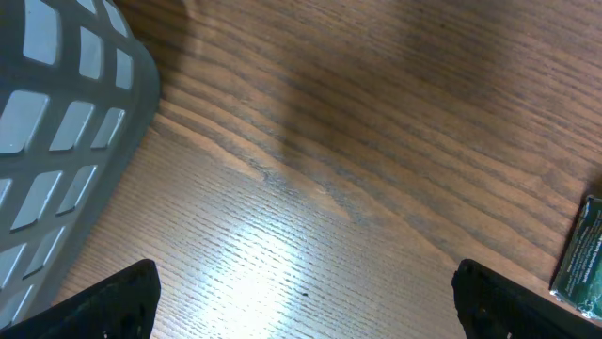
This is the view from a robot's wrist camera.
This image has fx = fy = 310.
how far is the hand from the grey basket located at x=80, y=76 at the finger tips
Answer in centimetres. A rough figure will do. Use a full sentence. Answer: From the fingertips, the distance to the grey basket located at x=80, y=76 comes to 12 centimetres.
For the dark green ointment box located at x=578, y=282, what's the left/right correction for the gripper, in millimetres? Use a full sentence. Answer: Lining my fingers up with the dark green ointment box located at x=578, y=282 takes a sideways move of 156 millimetres to the right.
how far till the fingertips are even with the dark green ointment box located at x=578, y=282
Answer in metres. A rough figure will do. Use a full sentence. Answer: The gripper's remaining advance to be level with the dark green ointment box located at x=578, y=282 is 0.06 metres.
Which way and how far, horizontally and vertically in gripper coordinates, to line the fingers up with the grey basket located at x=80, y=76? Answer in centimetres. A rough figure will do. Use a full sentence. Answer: The gripper should go 9 centimetres to the left and 5 centimetres up.
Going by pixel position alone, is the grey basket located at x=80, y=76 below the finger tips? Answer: No.
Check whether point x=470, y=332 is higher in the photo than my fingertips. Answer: No.
